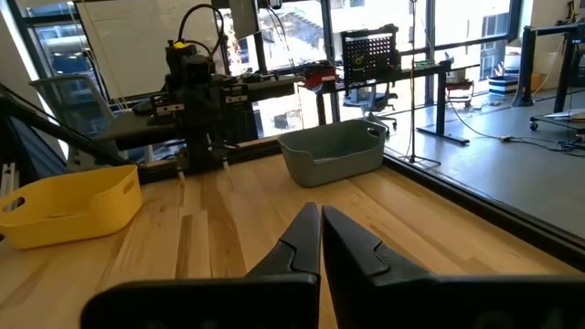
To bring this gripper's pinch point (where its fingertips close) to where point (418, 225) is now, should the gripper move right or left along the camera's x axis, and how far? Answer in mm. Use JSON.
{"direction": "right", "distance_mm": 155}

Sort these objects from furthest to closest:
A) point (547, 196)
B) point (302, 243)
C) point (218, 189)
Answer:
point (547, 196)
point (218, 189)
point (302, 243)

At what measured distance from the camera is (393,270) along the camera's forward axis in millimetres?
60

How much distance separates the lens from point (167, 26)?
2867 millimetres

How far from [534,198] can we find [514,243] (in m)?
2.06

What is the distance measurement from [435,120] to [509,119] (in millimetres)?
819

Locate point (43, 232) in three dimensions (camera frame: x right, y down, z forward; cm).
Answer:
(-40.3, 10.8, 46.2)

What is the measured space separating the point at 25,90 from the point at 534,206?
14.100 ft

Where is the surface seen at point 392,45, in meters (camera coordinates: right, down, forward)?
(0.759, -0.961, 2.375)

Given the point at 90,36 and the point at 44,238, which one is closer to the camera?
the point at 44,238

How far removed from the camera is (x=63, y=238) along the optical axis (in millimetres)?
473

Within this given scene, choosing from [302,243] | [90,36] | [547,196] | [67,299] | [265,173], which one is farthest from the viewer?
[90,36]

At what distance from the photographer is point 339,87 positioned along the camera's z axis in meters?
2.46

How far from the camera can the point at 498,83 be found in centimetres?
410.4

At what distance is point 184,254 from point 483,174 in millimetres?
2519

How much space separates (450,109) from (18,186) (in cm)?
420.9

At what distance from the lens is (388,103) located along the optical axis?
3570mm

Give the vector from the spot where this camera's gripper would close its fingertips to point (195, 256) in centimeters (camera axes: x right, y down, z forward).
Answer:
(-15.3, 10.8, 29.9)

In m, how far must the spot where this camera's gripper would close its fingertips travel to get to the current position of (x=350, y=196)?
0.41

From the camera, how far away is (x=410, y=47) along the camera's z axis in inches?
137.13

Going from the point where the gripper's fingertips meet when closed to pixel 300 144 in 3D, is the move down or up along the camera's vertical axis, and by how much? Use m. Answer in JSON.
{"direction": "up", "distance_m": 0.062}

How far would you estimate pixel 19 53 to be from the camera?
9.128 feet

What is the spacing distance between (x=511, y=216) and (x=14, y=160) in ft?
2.92

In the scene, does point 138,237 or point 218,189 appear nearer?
point 138,237

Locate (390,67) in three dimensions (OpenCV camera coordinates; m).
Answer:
(0.762, -0.803, 2.434)

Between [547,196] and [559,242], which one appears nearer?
[559,242]

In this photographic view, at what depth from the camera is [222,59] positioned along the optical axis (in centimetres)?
311.2
